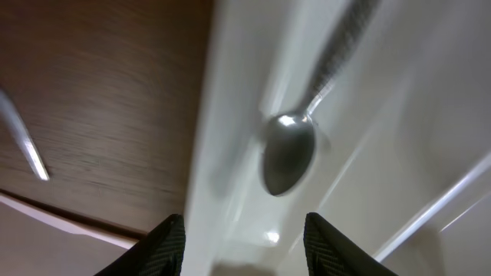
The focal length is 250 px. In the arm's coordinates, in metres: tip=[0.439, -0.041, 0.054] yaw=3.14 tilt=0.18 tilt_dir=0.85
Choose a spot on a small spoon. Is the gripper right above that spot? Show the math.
Small spoon: pixel (290, 135)
Where the gripper would land: (257, 136)
Error right in the picture ≈ 0.019 m
Error up in the picture ≈ 0.003 m
Picture right, in the arm's axes = (cos(yaw), sin(yaw)) = (cos(3.14), sin(3.14)) = (-1.000, 0.002)
Picture up, in the arm's axes = (-sin(yaw), cos(yaw)) = (-0.002, -1.000)
Move = error right · picture right + error up · picture up = 0.019 · (-1.000, 0.002) + 0.003 · (-0.002, -1.000) = (-0.019, -0.003) m
Goal = tip + move = (0.439, -0.041) + (-0.019, -0.003) = (0.420, -0.044) m
Distance to move = √((-0.019)² + (-0.003)²) = 0.019 m
Lined up (within 0.02 m)? 0.019 < 0.02, so yes
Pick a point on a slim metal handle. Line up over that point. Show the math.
Slim metal handle: pixel (12, 119)
Where the gripper would land: (257, 136)
Error right in the picture ≈ -0.164 m
Error up in the picture ≈ 0.000 m
Picture right, in the arm's axes = (cos(yaw), sin(yaw)) = (cos(3.14), sin(3.14)) = (-1.000, 0.002)
Picture up, in the arm's axes = (-sin(yaw), cos(yaw)) = (-0.002, -1.000)
Move = error right · picture right + error up · picture up = -0.164 · (-1.000, 0.002) + 0.000 · (-0.002, -1.000) = (0.164, 0.000) m
Goal = tip + move = (0.439, -0.041) + (0.164, 0.000) = (0.603, -0.041) m
Distance to move = √(0.164² + 0.000²) = 0.164 m
Already lined up (within 0.02 m)? 0.164 ≥ 0.02, so no
